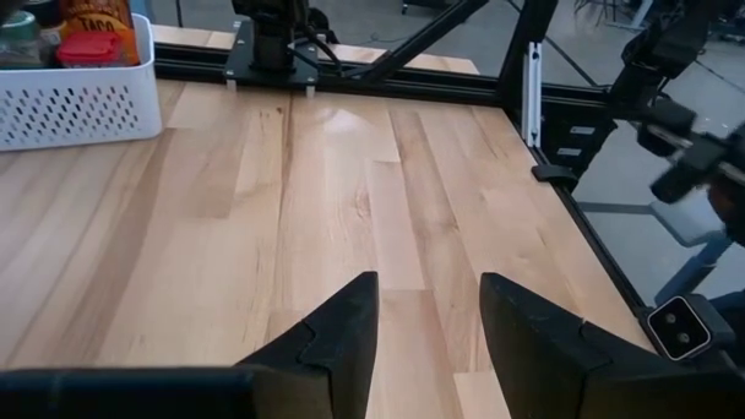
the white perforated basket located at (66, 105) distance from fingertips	445 mm
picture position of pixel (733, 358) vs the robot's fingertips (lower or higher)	lower
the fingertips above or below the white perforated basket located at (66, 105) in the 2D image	below
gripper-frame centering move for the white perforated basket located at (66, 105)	left by 329 mm, up by 33 mm
